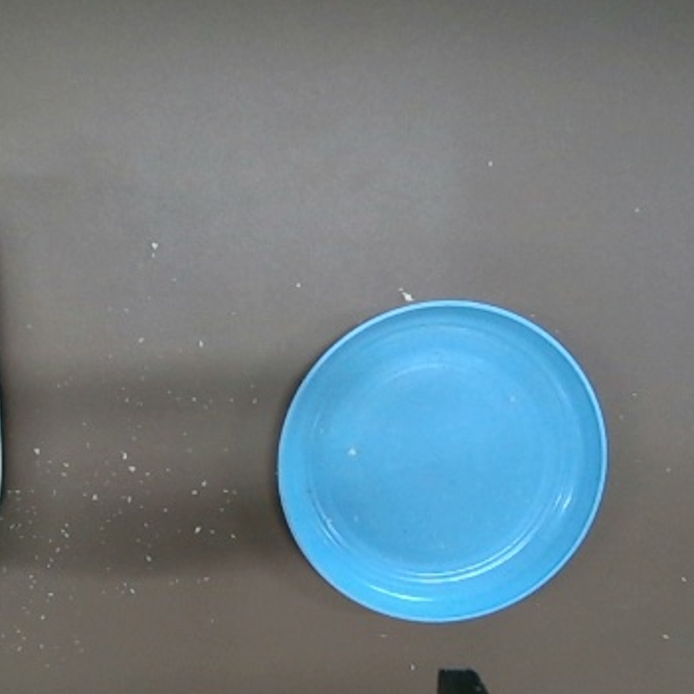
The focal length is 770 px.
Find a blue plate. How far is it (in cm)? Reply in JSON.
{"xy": [441, 457], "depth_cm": 47.6}
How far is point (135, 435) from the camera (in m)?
0.474
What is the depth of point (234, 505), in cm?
48.4
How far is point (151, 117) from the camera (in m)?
0.445
